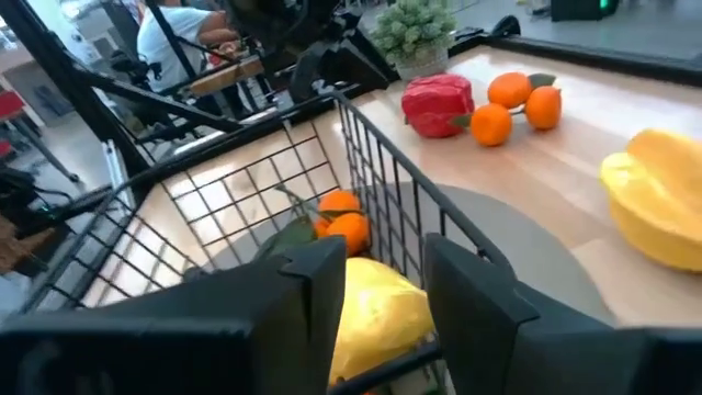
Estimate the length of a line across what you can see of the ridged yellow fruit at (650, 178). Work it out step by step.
True size: about 8.0 cm
Opposite edges: (650, 130), (650, 257)
Size in the image = 257 - 130 = 127 px
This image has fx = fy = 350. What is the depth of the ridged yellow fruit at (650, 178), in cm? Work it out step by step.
Depth = focal length * true size / size in the image = 350 * 8.0 / 127 = 22.0 cm
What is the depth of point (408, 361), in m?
0.107
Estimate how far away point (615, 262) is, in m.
0.218
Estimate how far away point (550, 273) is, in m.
0.226
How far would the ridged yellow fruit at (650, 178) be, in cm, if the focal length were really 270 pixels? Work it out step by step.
Depth = focal length * true size / size in the image = 270 * 8.0 / 127 = 17.0 cm
